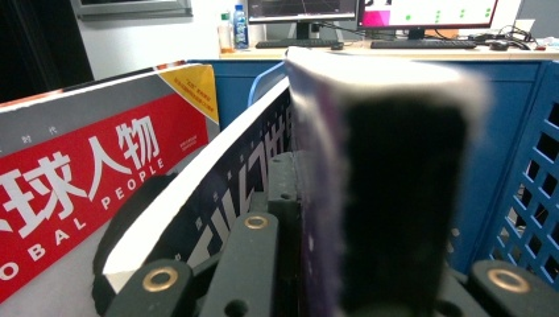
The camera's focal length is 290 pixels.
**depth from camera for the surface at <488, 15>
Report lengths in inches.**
about 51 in

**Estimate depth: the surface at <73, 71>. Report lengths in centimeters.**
about 127 cm

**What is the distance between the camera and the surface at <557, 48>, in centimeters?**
about 112 cm

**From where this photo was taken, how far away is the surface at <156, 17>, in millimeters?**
about 1317 mm

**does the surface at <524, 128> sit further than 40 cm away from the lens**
no

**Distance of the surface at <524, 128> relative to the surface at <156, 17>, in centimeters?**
about 148 cm

